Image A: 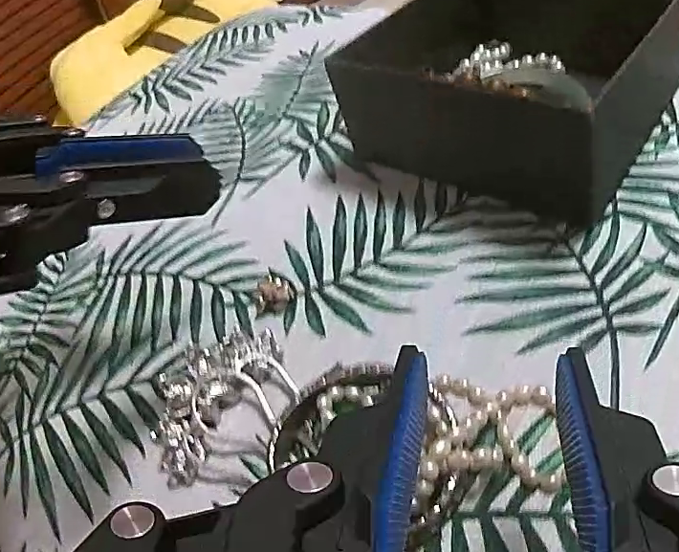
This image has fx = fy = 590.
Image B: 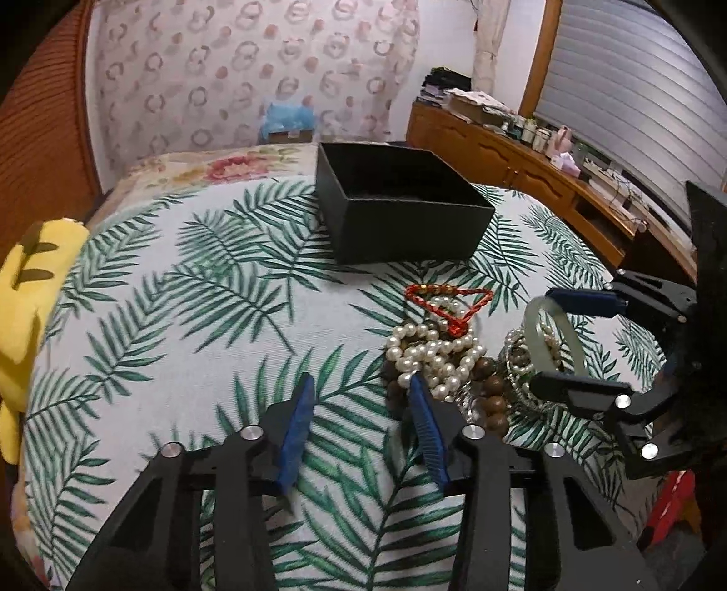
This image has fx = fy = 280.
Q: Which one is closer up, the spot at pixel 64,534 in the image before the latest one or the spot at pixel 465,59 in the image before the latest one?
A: the spot at pixel 64,534 in the image before the latest one
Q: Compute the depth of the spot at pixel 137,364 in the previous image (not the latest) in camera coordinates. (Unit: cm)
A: 24.2 centimeters
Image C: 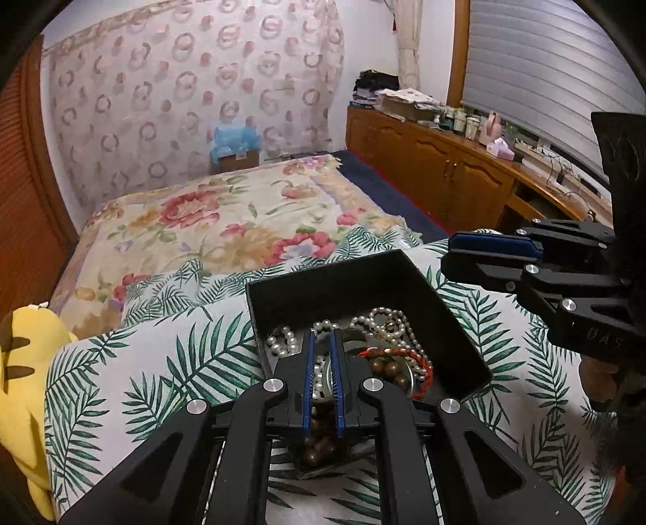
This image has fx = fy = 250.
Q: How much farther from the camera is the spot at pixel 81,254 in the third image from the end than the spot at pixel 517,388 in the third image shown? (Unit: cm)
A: 15.1 centimeters
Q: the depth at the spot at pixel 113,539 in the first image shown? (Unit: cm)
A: 7.0 centimeters
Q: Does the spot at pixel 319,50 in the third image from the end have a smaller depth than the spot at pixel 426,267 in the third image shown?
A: nope
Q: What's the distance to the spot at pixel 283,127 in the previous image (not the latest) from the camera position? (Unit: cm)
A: 154.6 centimeters
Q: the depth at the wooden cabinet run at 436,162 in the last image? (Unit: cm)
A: 126.7 centimeters
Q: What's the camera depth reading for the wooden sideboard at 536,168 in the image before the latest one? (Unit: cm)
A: 108.8 centimeters
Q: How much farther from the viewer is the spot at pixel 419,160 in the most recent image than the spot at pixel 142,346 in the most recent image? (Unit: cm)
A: 120.5 centimeters
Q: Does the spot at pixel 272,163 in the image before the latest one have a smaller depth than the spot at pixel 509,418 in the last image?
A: nope
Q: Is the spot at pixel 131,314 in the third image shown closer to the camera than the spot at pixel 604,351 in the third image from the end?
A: nope
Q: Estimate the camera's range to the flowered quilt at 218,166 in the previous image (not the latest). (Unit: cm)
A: 94.2 centimeters
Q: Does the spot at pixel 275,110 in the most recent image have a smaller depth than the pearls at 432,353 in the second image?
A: nope
